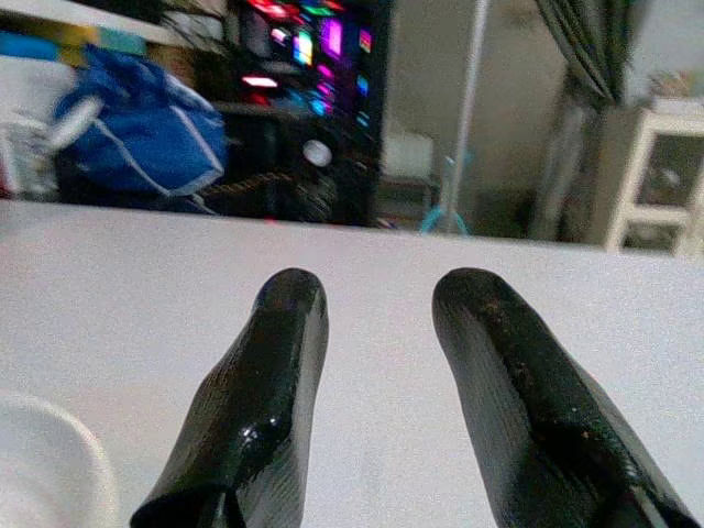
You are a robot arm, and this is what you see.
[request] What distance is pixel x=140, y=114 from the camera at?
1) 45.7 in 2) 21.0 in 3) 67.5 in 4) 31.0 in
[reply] 4
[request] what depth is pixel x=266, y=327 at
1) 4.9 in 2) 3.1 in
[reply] 2
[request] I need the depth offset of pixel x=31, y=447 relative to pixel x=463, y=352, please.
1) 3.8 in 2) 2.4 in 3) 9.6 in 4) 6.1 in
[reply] 1
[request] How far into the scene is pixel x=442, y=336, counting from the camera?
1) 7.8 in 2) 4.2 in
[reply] 2
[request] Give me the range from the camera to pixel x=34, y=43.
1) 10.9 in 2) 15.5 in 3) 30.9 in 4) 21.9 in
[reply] 3
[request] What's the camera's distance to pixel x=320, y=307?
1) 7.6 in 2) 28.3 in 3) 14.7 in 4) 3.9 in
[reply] 4
